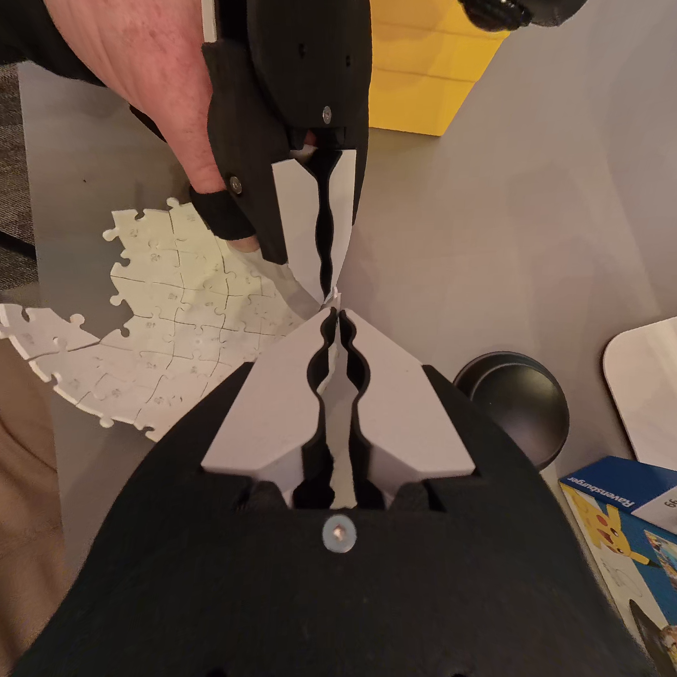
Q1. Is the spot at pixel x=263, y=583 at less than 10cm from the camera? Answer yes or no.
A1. yes

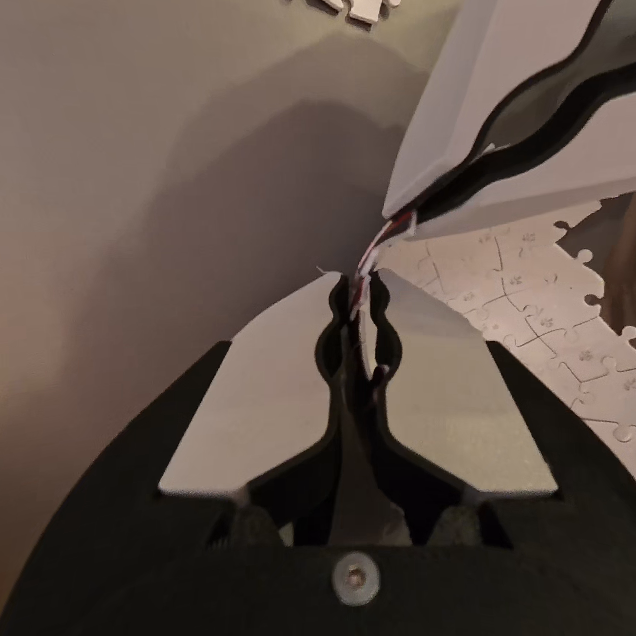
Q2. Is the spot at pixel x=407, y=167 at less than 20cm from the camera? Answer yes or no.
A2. yes

